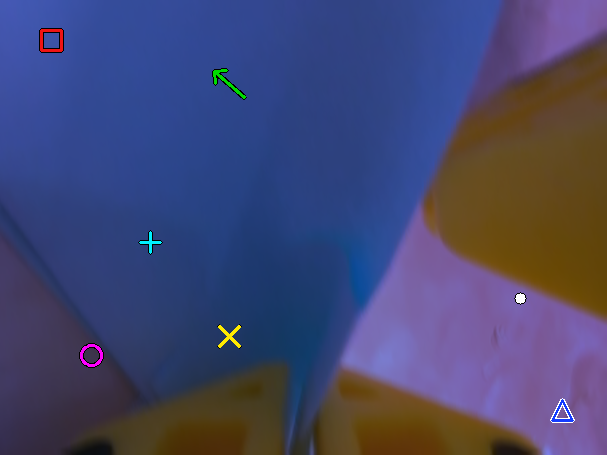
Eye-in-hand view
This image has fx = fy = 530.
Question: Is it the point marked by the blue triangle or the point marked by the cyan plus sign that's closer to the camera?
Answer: The point marked by the cyan plus sign.

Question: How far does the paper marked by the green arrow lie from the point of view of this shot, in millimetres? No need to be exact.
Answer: About 88 mm.

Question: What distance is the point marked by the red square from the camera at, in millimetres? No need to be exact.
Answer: About 68 mm.

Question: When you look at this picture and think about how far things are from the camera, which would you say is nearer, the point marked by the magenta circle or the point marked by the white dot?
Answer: The point marked by the magenta circle.

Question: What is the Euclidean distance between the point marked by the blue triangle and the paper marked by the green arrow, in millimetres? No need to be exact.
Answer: About 218 mm.

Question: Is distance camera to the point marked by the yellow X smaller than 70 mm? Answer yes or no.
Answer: No.

